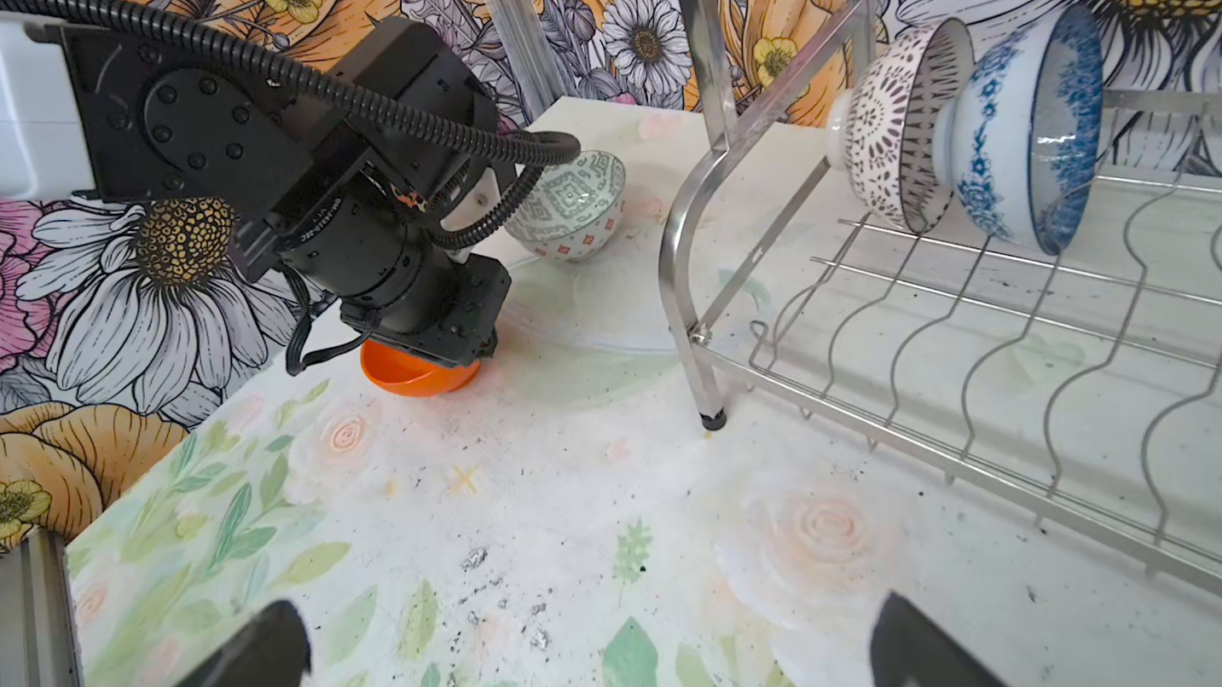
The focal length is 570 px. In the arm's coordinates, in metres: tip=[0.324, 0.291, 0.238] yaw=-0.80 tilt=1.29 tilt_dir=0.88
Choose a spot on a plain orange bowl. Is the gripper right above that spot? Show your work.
Plain orange bowl: pixel (405, 374)
Spot straight below the gripper: below the image
Gap right in the image ≈ -0.217 m
Gap up in the image ≈ 0.260 m
Image right, in the arm's axes = (cos(yaw), sin(yaw)) = (cos(-0.80), sin(-0.80)) = (0.697, -0.717)
Image up, in the arm's axes = (-sin(yaw), cos(yaw)) = (0.717, 0.697)
Move = gap right × image right + gap up × image up = -0.217 × (0.697, -0.717) + 0.260 × (0.717, 0.697) = (0.035, 0.337) m
Goal = tip + move = (0.324, 0.291) + (0.035, 0.337) = (0.359, 0.628) m
Distance to move = √(0.035² + 0.337²) = 0.339 m
Lined up (within 0.02 m)? 0.339 ≥ 0.02, so no
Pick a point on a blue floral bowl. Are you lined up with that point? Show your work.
Blue floral bowl: pixel (1019, 129)
Spot straight below the gripper: below the image
Gap right in the image ≈ 0.183 m
Gap up in the image ≈ 0.210 m
Image right, in the arm's axes = (cos(yaw), sin(yaw)) = (cos(-0.80), sin(-0.80)) = (0.697, -0.717)
Image up, in the arm's axes = (-sin(yaw), cos(yaw)) = (0.717, 0.697)
Move = gap right × image right + gap up × image up = 0.183 × (0.697, -0.717) + 0.210 × (0.717, 0.697) = (0.278, 0.015) m
Goal = tip + move = (0.324, 0.291) + (0.278, 0.015) = (0.602, 0.306) m
Distance to move = √(0.278² + 0.015²) = 0.278 m
Lined up (within 0.02 m)? 0.278 ≥ 0.02, so no
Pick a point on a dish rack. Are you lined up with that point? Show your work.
Dish rack: pixel (1166, 385)
Spot straight below the gripper: below the image
Gap right in the image ≈ 0.242 m
Gap up in the image ≈ 0.153 m
Image right, in the arm's axes = (cos(yaw), sin(yaw)) = (cos(-0.80), sin(-0.80)) = (0.697, -0.717)
Image up, in the arm's axes = (-sin(yaw), cos(yaw)) = (0.717, 0.697)
Move = gap right × image right + gap up × image up = 0.242 × (0.697, -0.717) + 0.153 × (0.717, 0.697) = (0.278, -0.067) m
Goal = tip + move = (0.324, 0.291) + (0.278, -0.067) = (0.602, 0.224) m
Distance to move = √(0.278² + (-0.067)²) = 0.286 m
Lined up (within 0.02 m)? 0.286 ≥ 0.02, so no
